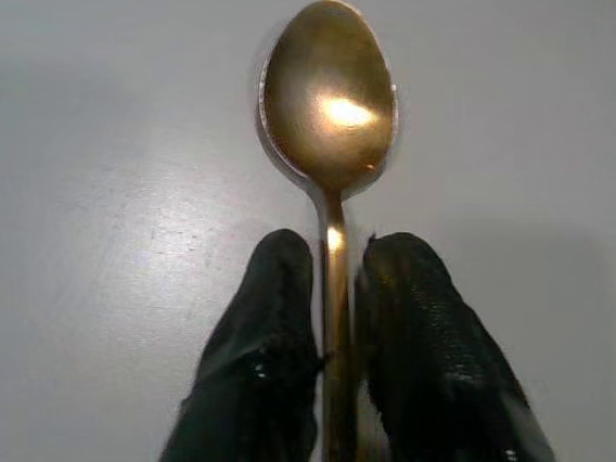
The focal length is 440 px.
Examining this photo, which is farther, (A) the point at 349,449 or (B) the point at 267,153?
(B) the point at 267,153

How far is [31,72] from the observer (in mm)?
112

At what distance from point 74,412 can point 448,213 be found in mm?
97

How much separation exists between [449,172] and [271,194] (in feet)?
0.157

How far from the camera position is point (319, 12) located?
12.3cm

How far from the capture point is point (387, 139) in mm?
117

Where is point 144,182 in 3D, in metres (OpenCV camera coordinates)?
(-0.041, -0.012, 0.110)

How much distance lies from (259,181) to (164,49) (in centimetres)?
4.6

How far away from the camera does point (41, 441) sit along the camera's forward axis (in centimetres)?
8.9

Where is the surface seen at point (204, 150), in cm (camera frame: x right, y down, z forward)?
(-2.7, -2.1, 11.5)

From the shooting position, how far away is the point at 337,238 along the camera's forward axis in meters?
0.107

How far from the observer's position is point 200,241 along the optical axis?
0.109 metres

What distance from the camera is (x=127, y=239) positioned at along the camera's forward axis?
105 millimetres

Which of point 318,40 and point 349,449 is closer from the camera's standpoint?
point 349,449

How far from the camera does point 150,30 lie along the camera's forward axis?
0.120 metres

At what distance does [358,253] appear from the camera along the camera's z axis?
103 millimetres

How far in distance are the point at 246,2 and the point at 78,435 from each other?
11.8 centimetres

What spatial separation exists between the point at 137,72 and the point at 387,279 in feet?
0.283

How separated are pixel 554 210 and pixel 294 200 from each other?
7.0cm

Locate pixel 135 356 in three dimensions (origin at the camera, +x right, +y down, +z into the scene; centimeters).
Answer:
(-3.8, 2.8, 9.7)
